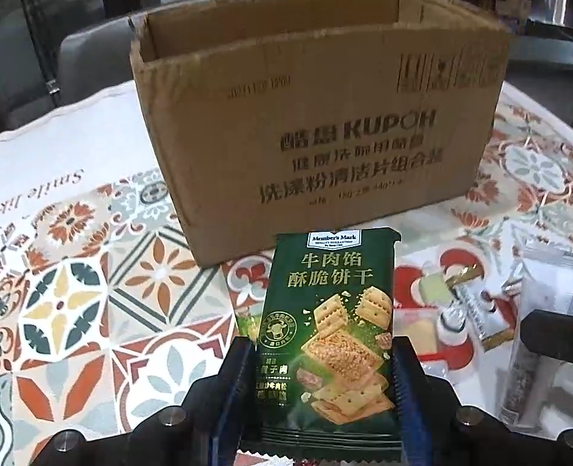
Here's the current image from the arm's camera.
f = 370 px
the surface at [96, 270] observed depth = 10.7 inches
farther of the surface at [190, 141] and the surface at [45, 324] = the surface at [45, 324]
the surface at [463, 298] depth (from camera) = 8.6 inches
depth of the surface at [302, 273] = 5.3 inches
which nearer the surface at [415, 207] vs the surface at [206, 364] = the surface at [206, 364]
